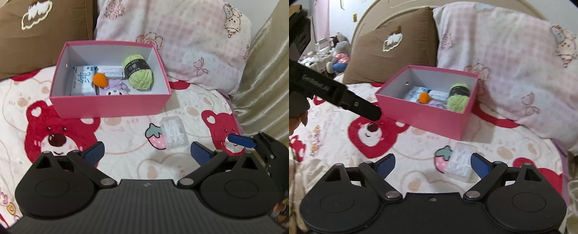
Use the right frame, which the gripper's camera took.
Distance of the brown pillow at (x=396, y=49) from the lens (metres)? No need to be exact. Number only.
Answer:
0.55
Based on this photo, what's the distance between the grey plush toy at (x=340, y=52) and the bear-print bed blanket at (x=414, y=144) (metres)? No need to be exact. Number only.
Answer:
1.29
What's the camera's distance to the bear-print bed blanket at (x=414, y=144) (metres)? No need to be exact. Number only.
Answer:
0.39
Give the depth of the grey plush toy at (x=340, y=52) relative to the camera. Use metres. No need to be exact. Number only.
Answer:
1.01
Is the separation between the pink cardboard box at (x=433, y=120) and the camera under 0.26 m? Answer yes or no.
Answer:
No.
Which of pixel (x=323, y=106) and pixel (x=379, y=134) is at the front, depth-wise?
Answer:
pixel (x=379, y=134)
Camera-to-pixel (x=493, y=113) range (metres)? No need to be exact. Number only.
Answer:
0.44
Quick one: how much further out is pixel (x=403, y=97) than pixel (x=409, y=227) (metres)? No need to be exact. Number only.
Answer:
0.51
